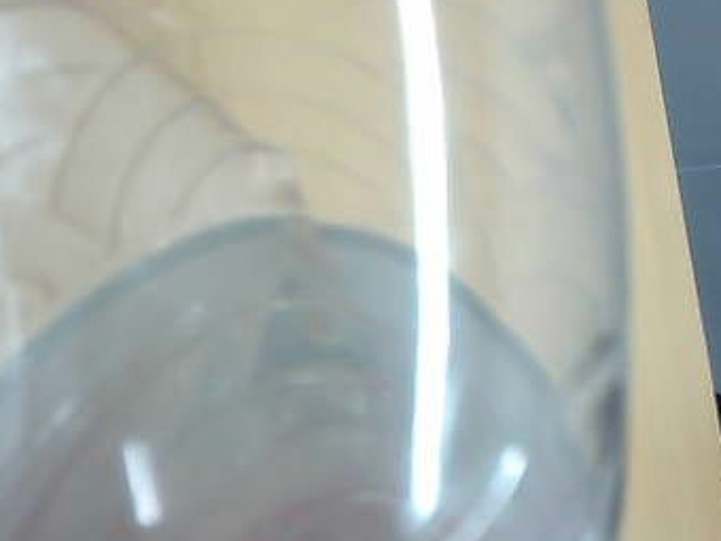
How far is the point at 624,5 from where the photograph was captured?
18.69 inches

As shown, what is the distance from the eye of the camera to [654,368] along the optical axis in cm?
47.4

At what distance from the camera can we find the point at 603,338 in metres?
0.427

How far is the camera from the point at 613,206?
0.449 meters

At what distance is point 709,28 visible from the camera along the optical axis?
158.0 centimetres

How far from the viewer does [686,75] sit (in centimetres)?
162.2

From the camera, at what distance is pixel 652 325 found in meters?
0.475

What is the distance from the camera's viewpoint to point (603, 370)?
42.4 centimetres
